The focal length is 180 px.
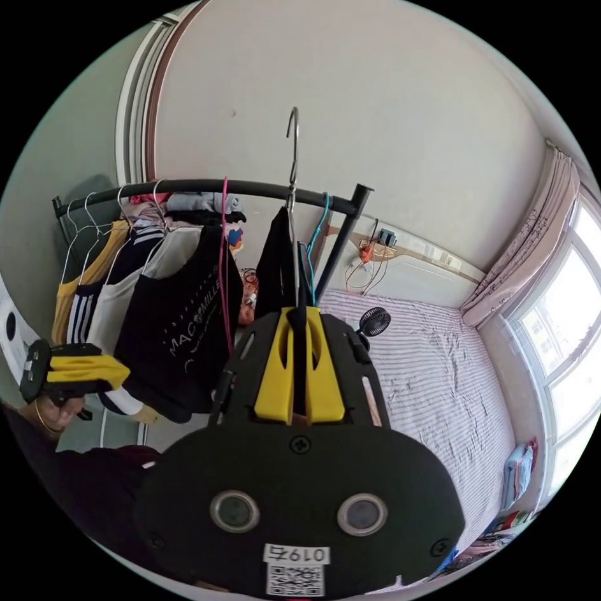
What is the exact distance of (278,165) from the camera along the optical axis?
2.941 ft

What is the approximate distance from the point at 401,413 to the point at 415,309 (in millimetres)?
1039

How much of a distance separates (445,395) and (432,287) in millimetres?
1028

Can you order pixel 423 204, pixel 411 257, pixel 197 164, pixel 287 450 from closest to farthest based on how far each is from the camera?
1. pixel 287 450
2. pixel 197 164
3. pixel 423 204
4. pixel 411 257

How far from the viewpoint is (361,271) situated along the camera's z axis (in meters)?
1.341

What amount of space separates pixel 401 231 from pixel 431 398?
1.258m

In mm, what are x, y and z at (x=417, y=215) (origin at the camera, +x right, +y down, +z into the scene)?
(881, -652, 1101)

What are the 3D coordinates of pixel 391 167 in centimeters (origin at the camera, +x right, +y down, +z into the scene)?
(58.8, -86.7, 89.4)

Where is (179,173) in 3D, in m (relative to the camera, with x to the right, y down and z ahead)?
(-0.771, -0.823, 0.815)

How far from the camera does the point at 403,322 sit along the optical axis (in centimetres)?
139.3

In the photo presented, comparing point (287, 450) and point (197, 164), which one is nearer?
point (287, 450)

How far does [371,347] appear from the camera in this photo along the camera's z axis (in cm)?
116.4

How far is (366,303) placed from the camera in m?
1.431

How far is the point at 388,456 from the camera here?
0.125ft

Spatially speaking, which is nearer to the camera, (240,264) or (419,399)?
(419,399)

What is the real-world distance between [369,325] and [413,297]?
957 millimetres

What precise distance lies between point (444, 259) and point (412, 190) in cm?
75.8

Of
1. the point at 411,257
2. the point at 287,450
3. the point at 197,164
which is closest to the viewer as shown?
the point at 287,450

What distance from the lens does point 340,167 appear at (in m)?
0.923

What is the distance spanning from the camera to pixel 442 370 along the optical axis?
113.3 cm

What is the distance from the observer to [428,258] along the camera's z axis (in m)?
1.317

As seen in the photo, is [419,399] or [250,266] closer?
[419,399]

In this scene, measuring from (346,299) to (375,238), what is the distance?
0.522 meters
